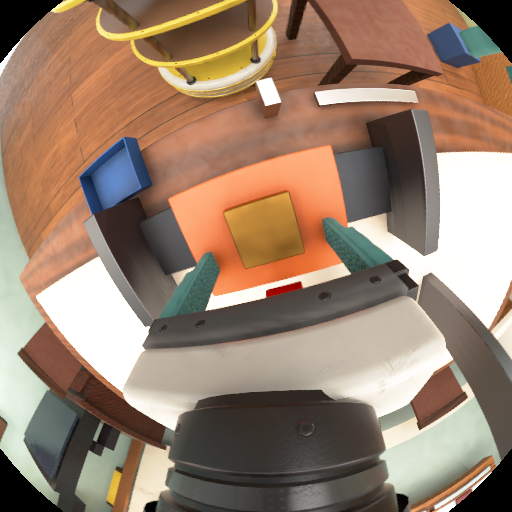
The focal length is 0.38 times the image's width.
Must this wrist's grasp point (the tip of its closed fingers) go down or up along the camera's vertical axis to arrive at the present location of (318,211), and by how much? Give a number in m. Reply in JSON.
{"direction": "up", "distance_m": 0.031}

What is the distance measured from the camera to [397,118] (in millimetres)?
140

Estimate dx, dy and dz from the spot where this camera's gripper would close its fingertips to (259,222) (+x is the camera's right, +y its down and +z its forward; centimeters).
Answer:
(-0.9, -1.9, -2.2)

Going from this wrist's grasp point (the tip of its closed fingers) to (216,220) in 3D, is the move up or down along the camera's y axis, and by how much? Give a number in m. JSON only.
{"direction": "up", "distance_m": 0.024}

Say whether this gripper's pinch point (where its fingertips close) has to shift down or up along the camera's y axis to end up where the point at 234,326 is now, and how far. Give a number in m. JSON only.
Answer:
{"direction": "down", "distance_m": 0.035}

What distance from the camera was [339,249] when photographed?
0.448 ft

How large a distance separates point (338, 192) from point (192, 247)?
0.15 m

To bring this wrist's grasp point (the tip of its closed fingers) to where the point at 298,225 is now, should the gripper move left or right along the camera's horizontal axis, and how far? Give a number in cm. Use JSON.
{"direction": "right", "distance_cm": 2.5}

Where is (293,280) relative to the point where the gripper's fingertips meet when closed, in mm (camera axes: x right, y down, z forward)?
(50, 50, 131)

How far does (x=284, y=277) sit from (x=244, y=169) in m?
0.11

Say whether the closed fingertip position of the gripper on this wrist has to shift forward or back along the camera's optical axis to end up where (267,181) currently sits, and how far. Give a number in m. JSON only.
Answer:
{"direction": "back", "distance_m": 0.026}

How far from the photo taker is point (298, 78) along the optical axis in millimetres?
703

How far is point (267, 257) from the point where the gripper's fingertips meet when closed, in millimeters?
13

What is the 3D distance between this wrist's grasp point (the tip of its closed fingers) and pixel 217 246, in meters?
0.05

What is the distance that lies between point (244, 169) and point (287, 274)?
11.2cm

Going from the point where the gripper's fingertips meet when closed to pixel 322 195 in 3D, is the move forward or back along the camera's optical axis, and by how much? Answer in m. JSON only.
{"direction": "back", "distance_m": 0.023}

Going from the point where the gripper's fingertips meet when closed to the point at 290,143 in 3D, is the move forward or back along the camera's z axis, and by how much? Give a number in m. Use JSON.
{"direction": "forward", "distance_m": 0.050}

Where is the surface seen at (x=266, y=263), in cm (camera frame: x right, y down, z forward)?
(1.0, 0.7, 18.1)

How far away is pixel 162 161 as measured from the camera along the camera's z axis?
9.77 inches

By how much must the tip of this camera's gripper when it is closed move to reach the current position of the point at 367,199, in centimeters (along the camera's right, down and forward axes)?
(14.6, -7.1, 5.0)
